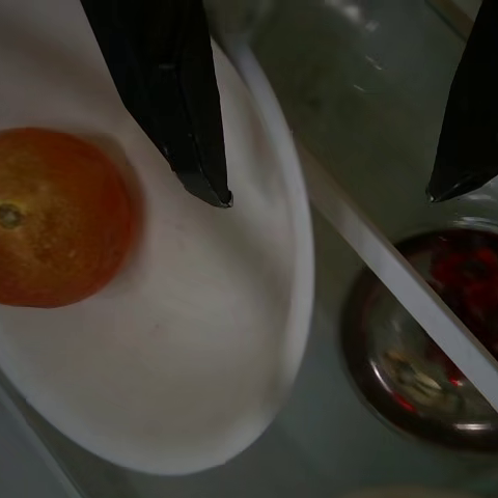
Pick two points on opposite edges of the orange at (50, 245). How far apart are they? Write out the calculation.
True size ≈ 6.3 cm
Endpoints: (50, 131), (50, 307)
Apparent size = 307 - 131 = 176 px
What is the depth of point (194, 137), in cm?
7.7
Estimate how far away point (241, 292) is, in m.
0.148
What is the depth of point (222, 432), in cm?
12.9
